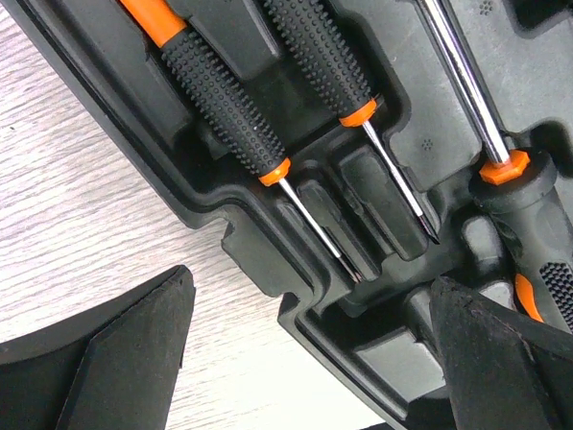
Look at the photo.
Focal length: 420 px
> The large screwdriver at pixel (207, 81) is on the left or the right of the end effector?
Left
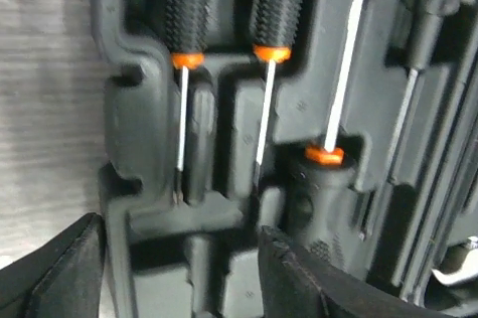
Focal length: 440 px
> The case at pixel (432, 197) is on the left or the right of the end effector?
Right
